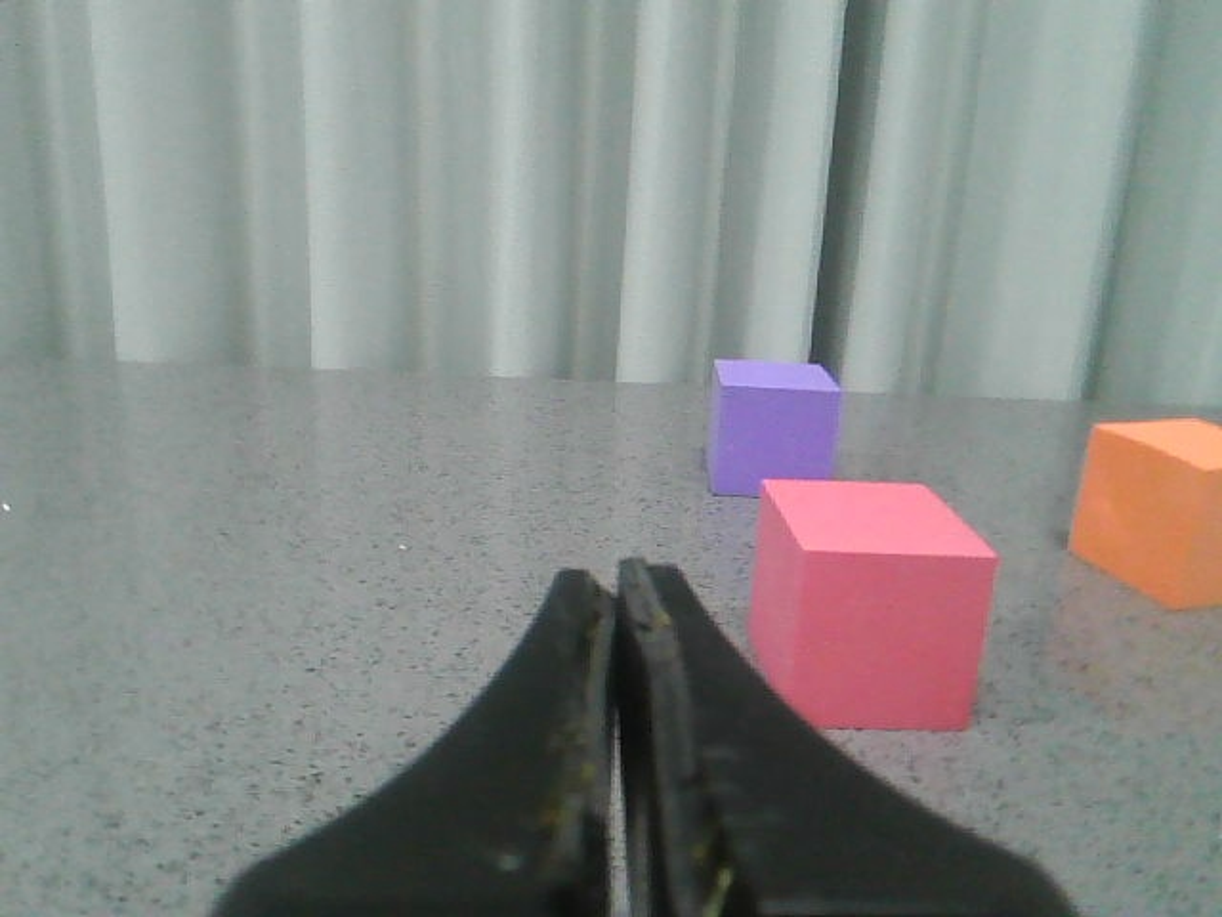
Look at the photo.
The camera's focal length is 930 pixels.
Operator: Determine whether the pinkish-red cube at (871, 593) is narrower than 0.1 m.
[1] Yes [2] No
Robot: 1
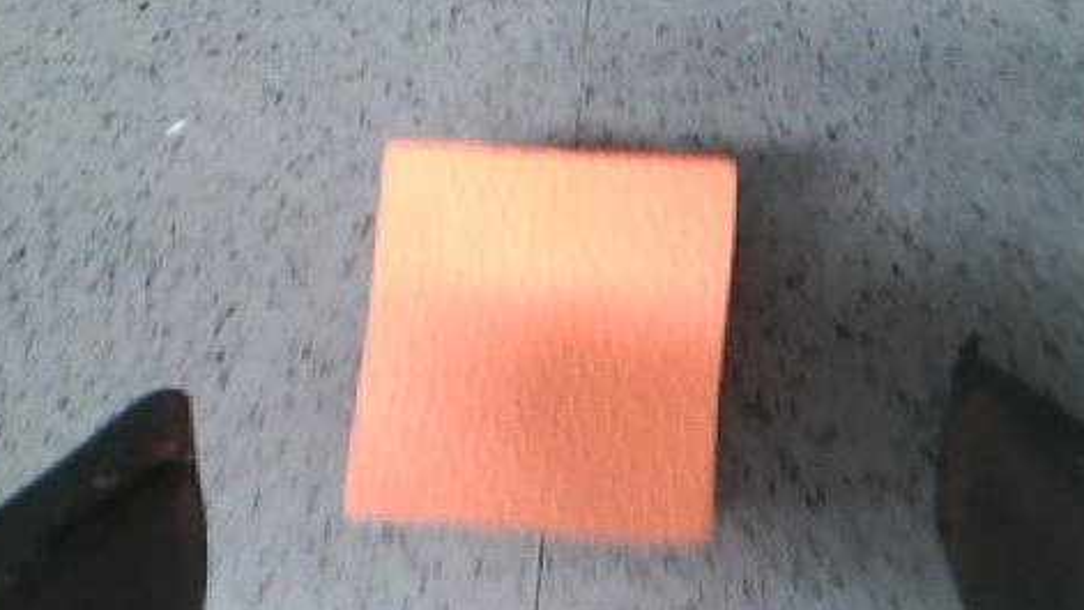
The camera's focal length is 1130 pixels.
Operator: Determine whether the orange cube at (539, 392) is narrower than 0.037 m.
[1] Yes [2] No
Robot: 2
